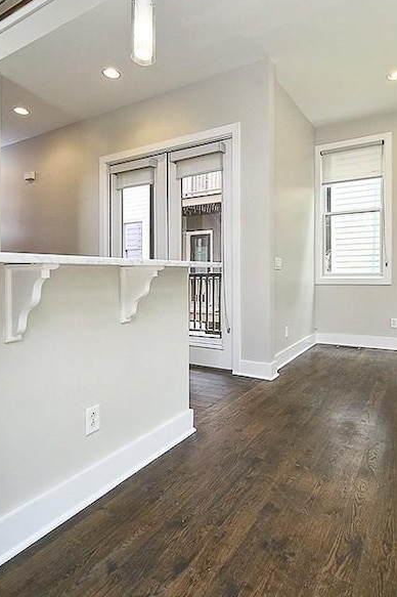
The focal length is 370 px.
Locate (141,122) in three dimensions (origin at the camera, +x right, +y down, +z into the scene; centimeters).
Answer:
(-64, -204, 413)

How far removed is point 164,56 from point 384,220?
3174 millimetres

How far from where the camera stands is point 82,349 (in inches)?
62.8

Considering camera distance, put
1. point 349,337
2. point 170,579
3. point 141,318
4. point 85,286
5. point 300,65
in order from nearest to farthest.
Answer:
1. point 170,579
2. point 85,286
3. point 141,318
4. point 300,65
5. point 349,337

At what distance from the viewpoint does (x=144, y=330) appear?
1.91 meters

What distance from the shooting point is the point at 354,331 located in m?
4.71

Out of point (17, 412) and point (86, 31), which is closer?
point (17, 412)

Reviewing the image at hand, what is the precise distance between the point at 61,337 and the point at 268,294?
87.6 inches

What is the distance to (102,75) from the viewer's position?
3.57 metres

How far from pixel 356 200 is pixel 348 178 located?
312 mm

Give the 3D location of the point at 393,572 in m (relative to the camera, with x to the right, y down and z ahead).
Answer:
(0.64, 0.88, 1.22)

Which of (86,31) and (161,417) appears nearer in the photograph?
(161,417)

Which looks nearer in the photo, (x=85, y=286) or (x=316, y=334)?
(x=85, y=286)

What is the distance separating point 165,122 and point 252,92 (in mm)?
1062

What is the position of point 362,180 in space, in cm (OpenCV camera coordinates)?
(217, -156, 454)

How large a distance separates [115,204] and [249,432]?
3.28m

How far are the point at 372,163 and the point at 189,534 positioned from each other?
4589 mm

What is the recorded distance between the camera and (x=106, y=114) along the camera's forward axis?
4.47 m

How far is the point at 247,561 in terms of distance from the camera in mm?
1312

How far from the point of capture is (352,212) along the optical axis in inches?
183

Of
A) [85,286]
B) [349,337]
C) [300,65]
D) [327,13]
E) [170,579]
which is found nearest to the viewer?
[170,579]

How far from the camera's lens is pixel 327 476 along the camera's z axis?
178 cm

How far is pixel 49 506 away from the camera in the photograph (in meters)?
1.51
